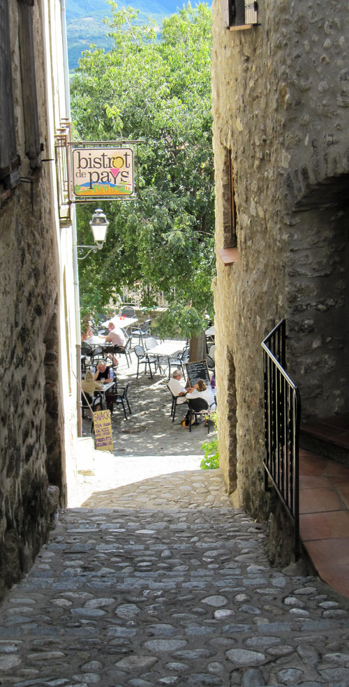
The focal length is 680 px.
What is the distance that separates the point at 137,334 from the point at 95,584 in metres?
14.7

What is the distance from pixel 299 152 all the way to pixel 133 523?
10.5 feet

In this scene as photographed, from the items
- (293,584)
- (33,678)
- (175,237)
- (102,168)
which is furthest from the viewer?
(175,237)

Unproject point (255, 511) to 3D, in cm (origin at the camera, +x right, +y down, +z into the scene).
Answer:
(68, 140, 567)

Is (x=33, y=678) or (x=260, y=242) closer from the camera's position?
(x=33, y=678)

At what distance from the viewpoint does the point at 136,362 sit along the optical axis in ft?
59.5

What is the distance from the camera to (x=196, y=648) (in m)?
2.70

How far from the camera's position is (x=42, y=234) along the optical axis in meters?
5.88

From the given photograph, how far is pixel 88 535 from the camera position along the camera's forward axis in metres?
5.07

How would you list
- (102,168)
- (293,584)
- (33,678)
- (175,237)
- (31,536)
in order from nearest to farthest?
(33,678) → (293,584) → (31,536) → (102,168) → (175,237)

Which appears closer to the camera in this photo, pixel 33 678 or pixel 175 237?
pixel 33 678

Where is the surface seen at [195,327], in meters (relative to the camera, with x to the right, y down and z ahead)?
(0.43, -0.33, 13.71)

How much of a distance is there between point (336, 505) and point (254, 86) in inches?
129

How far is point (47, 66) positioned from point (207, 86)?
8.22 m

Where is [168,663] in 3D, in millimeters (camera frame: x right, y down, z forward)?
(-22, 1207, 2561)

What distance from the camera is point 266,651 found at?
2588mm

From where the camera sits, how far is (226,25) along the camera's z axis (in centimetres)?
552

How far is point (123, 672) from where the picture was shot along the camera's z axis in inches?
98.5

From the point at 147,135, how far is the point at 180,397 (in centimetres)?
544

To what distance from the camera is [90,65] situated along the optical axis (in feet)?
49.3

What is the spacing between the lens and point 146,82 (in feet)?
46.0

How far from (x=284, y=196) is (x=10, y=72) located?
198 centimetres

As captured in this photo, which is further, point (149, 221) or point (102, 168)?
point (149, 221)
